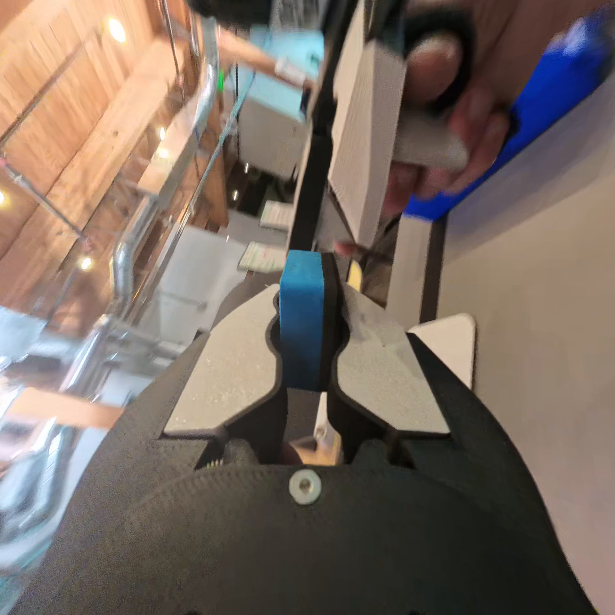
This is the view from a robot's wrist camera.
**Question:** Depth of the spot at (x=561, y=407) from the viewer?
A) 66 millimetres
B) 231 millimetres
C) 36 millimetres
D) 124 millimetres
**Answer:** B)

**Question:** Depth of the spot at (x=68, y=3) from the viewer?
A) 4867 millimetres
B) 496 millimetres
C) 1062 millimetres
D) 2274 millimetres
**Answer:** D)

**Question:** Depth of the spot at (x=466, y=318) from the viewer?
A) 366 millimetres
B) 764 millimetres
**Answer:** A)

**Question:** Depth of the spot at (x=152, y=66) from the viewer?
A) 459 millimetres
B) 1704 millimetres
C) 3284 millimetres
D) 884 millimetres
**Answer:** C)

**Question:** Depth of the spot at (x=130, y=68) from the viewer?
A) 4623 millimetres
B) 1493 millimetres
C) 3171 millimetres
D) 2176 millimetres
**Answer:** C)

**Question:** Depth of the spot at (x=603, y=187) from the viewer?
A) 163 millimetres
B) 252 millimetres
**Answer:** B)

**Question:** What's the camera's distance to the spot at (x=602, y=222)?
A) 52 millimetres
B) 24 millimetres
C) 113 millimetres
D) 244 millimetres
**Answer:** D)

